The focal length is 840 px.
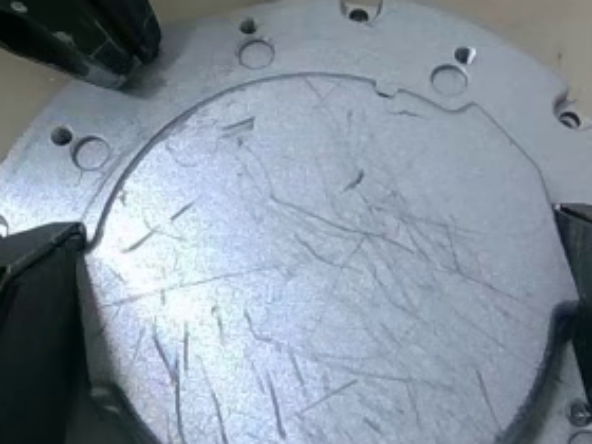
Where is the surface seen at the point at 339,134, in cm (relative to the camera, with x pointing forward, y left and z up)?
(10.3, -0.5, 1.1)

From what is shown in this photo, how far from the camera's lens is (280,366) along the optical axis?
93mm

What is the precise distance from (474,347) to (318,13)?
0.047 m

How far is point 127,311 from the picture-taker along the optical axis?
9.5 centimetres

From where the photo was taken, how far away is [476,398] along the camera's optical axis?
92 millimetres

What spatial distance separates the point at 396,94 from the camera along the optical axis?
0.344ft

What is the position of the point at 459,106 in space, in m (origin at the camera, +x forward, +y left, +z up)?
(0.105, -0.020, 0.014)

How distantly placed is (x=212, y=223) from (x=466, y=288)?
3.0cm

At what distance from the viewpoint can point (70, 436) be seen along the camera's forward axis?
9.3 cm

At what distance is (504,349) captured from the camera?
94 millimetres

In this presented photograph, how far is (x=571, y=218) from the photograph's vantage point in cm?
9.7

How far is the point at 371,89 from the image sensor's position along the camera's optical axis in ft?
0.345

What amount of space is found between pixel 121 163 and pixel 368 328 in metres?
0.036

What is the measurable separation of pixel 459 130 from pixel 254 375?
39mm

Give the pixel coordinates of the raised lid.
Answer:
(326, 311)
